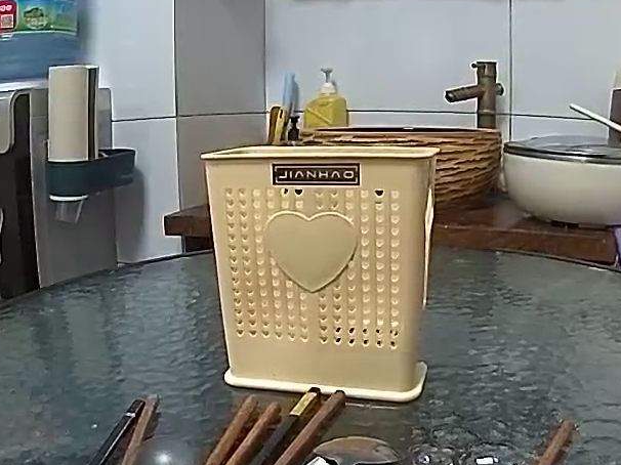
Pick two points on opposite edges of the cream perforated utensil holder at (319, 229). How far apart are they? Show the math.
Real size ≈ 13.4 cm
Edge pixels: (216, 263), (426, 275)
Size in pixels = √((426 − 216)² + (275 − 263)²) = 210 px
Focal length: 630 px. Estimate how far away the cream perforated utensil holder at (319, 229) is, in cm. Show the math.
Depth = focal length × real size ÷ size in pixels = 630 × 13.4 ÷ 210 = 40.2 cm
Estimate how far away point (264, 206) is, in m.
0.383
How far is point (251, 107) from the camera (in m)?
1.448
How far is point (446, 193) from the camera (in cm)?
107.1
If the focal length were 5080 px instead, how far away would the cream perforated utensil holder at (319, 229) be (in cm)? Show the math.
Depth = focal length × real size ÷ size in pixels = 5080 × 13.4 ÷ 210 = 324.2 cm
